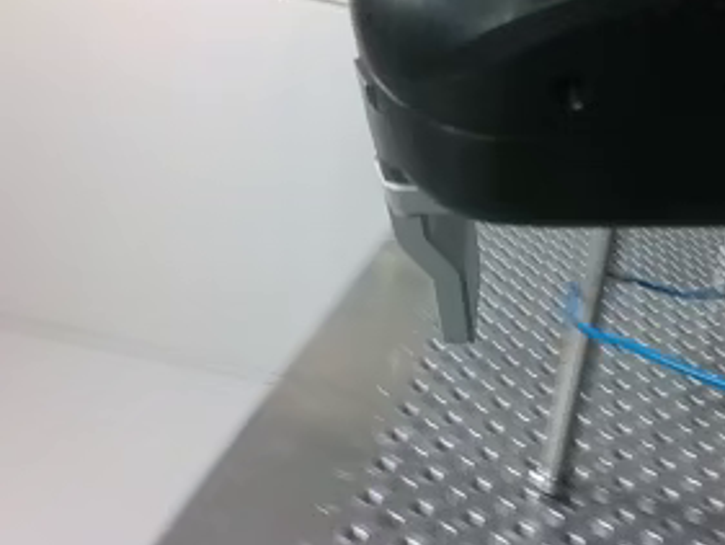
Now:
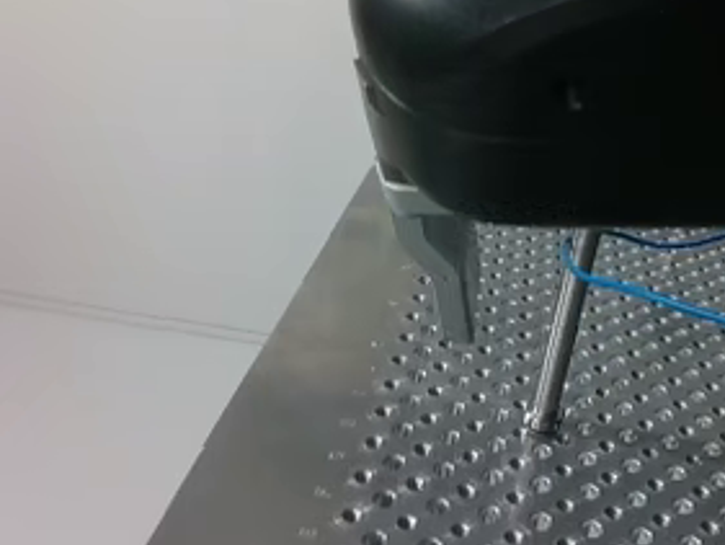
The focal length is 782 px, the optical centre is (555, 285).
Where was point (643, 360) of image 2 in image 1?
[671, 422]
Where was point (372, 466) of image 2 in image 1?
[365, 522]
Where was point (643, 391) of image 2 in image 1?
[670, 456]
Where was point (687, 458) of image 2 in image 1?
[712, 534]
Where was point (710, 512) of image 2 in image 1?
out of view
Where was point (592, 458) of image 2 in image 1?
[605, 528]
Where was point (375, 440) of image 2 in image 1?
[372, 495]
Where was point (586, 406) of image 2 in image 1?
[605, 470]
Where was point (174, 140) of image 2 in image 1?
[230, 184]
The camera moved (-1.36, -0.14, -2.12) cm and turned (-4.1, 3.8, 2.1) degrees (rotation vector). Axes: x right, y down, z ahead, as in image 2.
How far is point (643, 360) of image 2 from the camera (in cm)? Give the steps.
Match in image 1: (671, 422)
Lens distortion: small
Without the rotation = (671, 422) rotated by (4.1, -3.8, -2.1) degrees = (621, 361)
Disparity in x = 621 - 643 = -22 px
Pixels from centre = 621 - 555 = 66 px
Depth = (focal length · move right - pixels from centre · move ahead) / disparity = (782 · (-1.36) - 66 · (-2.12)) / (-22) = (-1063.52 - (-139.92)) / (-22) = -923.6 / (-22) = 42.0 cm
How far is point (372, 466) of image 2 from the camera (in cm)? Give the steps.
Match in image 1: (365, 522)
Lens distortion: small
Without the rotation = (365, 522) rotated by (4.1, -3.8, -2.1) degrees = (321, 473)
Disparity in x = 321 - 372 = -51 px
Pixels from centre = 321 - 555 = -234 px
Depth = (focal length · move right - pixels from centre · move ahead) / disparity = (782 · (-1.36) - (-234) · (-2.12)) / (-51) = (-1063.52 - 496.08) / (-51) = -1559.6 / (-51) = 30.6 cm
